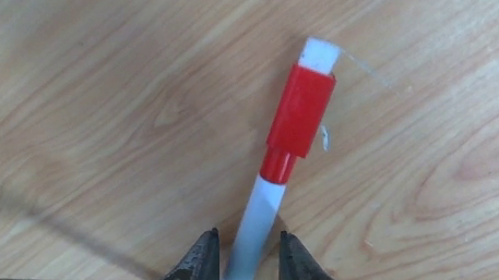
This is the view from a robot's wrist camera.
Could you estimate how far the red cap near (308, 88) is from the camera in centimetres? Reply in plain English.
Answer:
12.7 centimetres from the camera.
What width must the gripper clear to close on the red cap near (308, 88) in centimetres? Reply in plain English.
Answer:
Close to 1.2 centimetres.
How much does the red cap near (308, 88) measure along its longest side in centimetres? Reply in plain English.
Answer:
That's around 3.2 centimetres.
